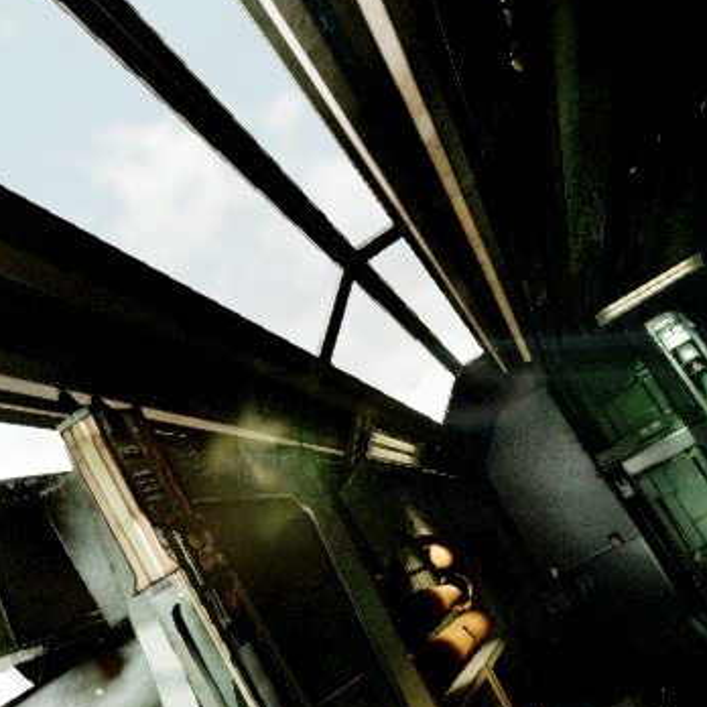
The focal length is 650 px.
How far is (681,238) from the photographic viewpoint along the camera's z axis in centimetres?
949

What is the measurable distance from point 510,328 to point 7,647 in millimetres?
5771

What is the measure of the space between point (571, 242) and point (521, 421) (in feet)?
12.5

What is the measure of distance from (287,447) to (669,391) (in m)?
8.08

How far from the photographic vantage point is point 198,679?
199 centimetres

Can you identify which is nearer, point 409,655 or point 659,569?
point 409,655

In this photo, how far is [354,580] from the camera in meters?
3.49

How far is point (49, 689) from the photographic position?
2233mm

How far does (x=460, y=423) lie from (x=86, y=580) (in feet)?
20.5

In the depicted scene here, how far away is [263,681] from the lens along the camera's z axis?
205 centimetres

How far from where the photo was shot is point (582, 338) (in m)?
10.6

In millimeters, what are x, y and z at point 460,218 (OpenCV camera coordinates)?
(704, -858, 4436)

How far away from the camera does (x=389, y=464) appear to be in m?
5.58

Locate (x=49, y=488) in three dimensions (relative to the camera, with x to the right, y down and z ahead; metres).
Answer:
(-1.23, 0.56, 2.58)

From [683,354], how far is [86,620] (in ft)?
30.2

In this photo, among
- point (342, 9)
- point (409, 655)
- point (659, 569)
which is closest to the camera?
point (342, 9)

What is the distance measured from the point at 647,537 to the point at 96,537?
915 centimetres

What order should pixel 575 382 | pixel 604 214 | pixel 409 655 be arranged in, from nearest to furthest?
pixel 409 655 → pixel 604 214 → pixel 575 382

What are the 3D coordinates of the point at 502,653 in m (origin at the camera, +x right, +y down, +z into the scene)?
(1.52, 3.08, 6.31)

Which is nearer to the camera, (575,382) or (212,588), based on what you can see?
(212,588)

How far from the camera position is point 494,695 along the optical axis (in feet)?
16.0

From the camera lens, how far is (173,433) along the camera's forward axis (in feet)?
9.47

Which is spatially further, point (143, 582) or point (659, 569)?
point (659, 569)
